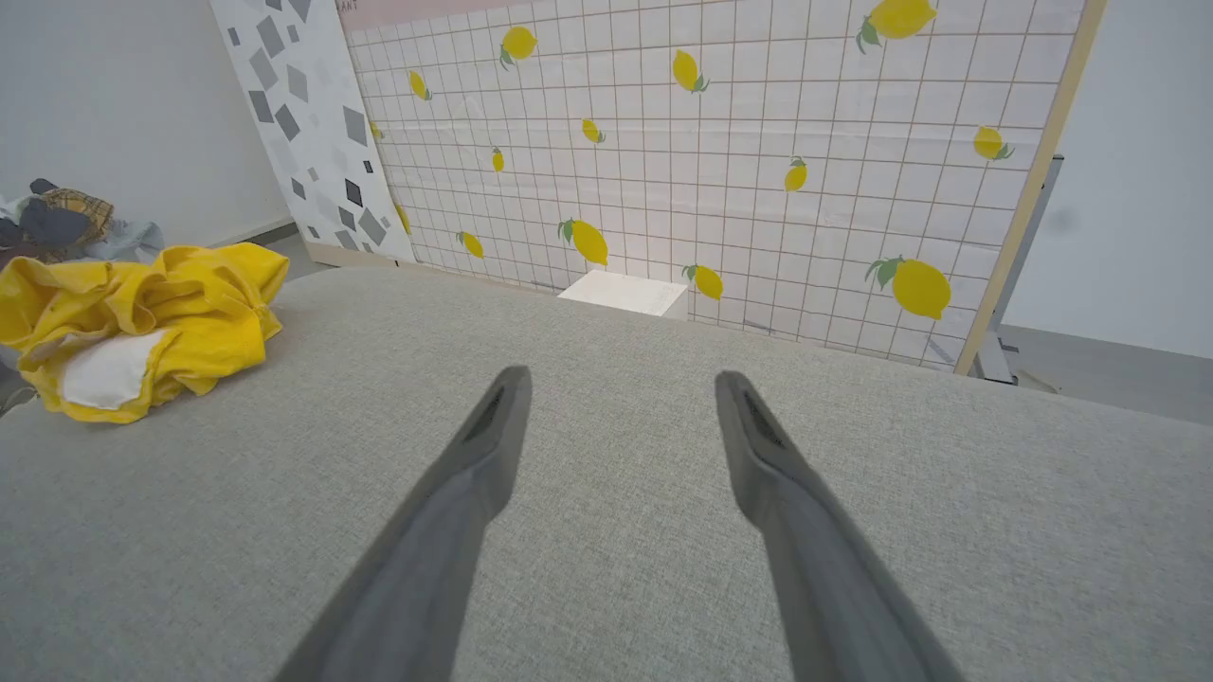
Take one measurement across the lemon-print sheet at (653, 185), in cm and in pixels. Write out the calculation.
Physical size ≈ 120.9 cm
Endpoints: (389, 185), (1023, 185)
Size in pixels = 1023 − 389 = 634 px
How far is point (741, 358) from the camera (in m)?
0.311
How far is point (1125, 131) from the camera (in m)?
0.608
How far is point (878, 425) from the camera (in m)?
0.245
